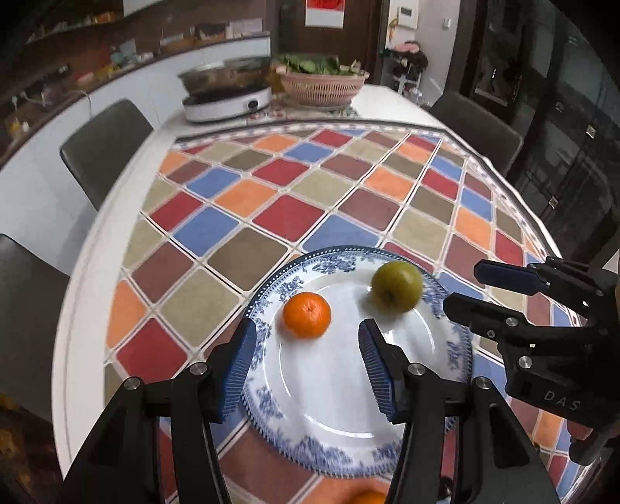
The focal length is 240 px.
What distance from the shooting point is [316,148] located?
398mm

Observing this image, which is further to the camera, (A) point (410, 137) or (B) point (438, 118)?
(B) point (438, 118)

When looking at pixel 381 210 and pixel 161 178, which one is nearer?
pixel 381 210

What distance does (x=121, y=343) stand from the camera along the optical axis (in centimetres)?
18.8

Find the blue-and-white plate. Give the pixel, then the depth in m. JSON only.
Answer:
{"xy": [458, 356], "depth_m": 0.180}

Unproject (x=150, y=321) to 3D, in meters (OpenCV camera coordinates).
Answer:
(-0.165, 0.061, 0.206)

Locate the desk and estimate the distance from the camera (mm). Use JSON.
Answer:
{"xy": [391, 105], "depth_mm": 619}

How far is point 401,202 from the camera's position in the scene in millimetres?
316

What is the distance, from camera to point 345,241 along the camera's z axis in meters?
0.270

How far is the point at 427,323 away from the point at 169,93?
1.934m

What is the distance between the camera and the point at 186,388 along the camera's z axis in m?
0.066

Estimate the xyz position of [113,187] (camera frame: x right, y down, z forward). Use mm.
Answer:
(-401, -157, 354)

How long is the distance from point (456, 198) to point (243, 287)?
356 mm

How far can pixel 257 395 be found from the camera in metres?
0.165

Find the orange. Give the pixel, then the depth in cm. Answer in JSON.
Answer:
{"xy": [307, 320], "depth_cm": 18.2}

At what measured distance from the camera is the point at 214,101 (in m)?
0.441

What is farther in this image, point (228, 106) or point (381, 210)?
point (228, 106)

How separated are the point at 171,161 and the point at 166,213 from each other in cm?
17.2

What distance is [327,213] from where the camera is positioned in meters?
0.297

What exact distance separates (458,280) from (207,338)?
0.281 metres
